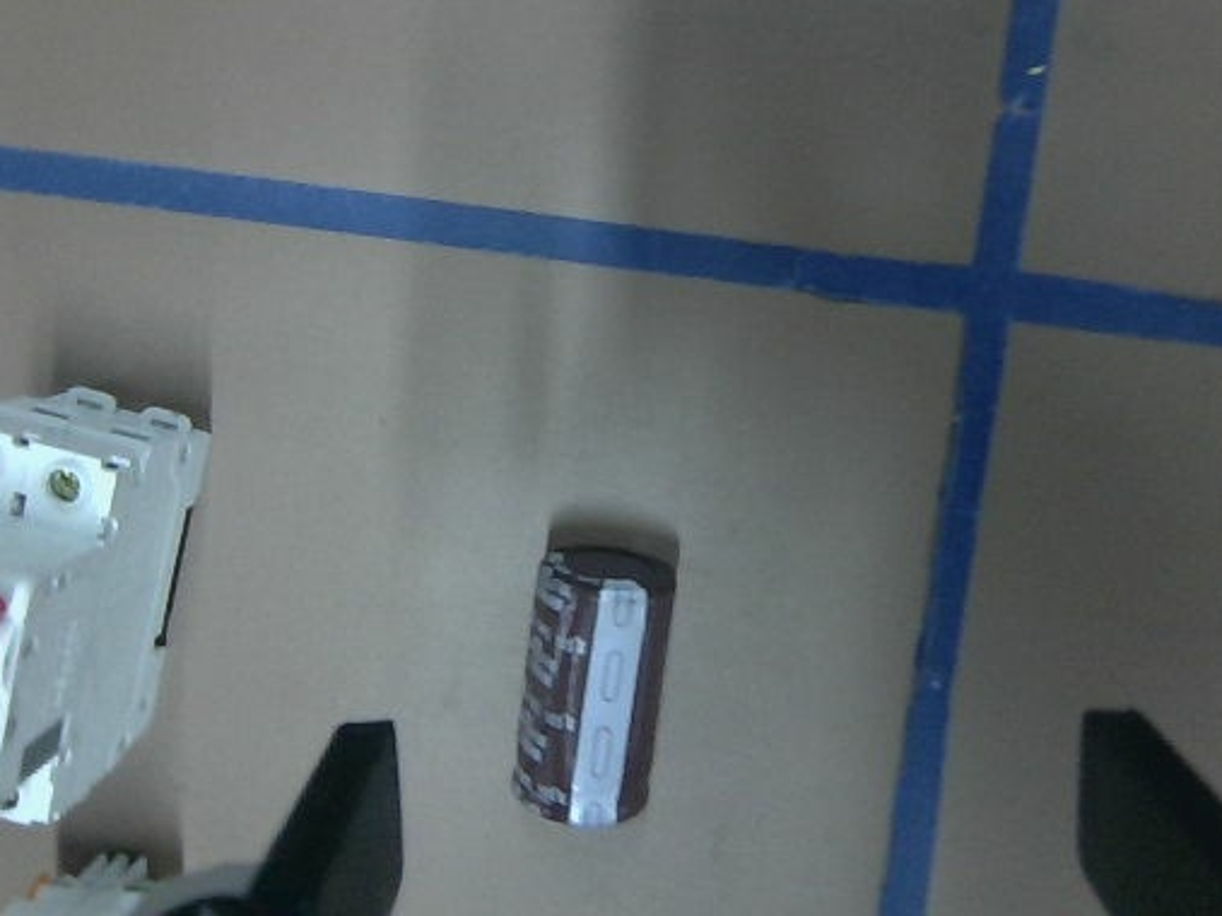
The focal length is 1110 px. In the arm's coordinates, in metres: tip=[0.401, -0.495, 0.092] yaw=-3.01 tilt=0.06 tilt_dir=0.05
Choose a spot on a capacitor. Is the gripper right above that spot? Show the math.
Capacitor: at (601, 601)
Where the gripper would land: (720, 552)
Error right in the image: about -0.024 m
Error up in the image: about -0.002 m
Image right, in the arm's axes = (cos(yaw), sin(yaw)) = (cos(-3.01), sin(-3.01)) = (-0.991, -0.131)
Image up, in the arm's axes = (-sin(yaw), cos(yaw)) = (0.131, -0.991)
Move = error right * image right + error up * image up = -0.024 * (-0.991, -0.131) + (-0.002) * (0.131, -0.991) = (0.024, 0.005) m
Target = tip + move = (0.401, -0.495) + (0.024, 0.005) = (0.425, -0.490) m
Length of the move = sqrt(0.024^2 + 0.005^2) = 0.025 m
Lined up (within 0.02 m)? 0.025 >= 0.02, so no
